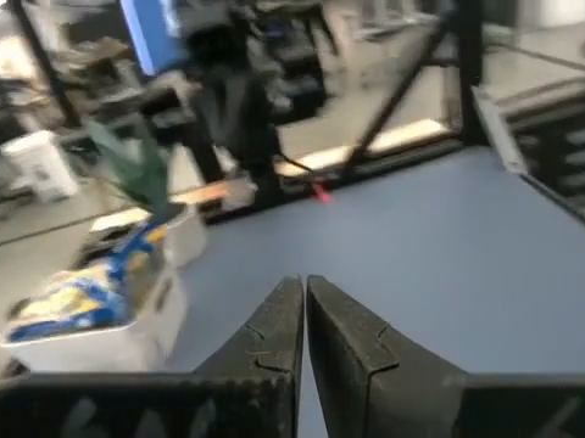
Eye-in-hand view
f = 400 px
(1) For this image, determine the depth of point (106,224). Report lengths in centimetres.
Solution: 80.6 cm.
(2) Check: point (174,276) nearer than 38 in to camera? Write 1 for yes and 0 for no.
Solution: 1
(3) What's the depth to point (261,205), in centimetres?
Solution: 70.8 cm.
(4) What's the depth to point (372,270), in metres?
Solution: 0.504 m.
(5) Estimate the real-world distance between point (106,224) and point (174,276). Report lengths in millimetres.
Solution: 382 mm.
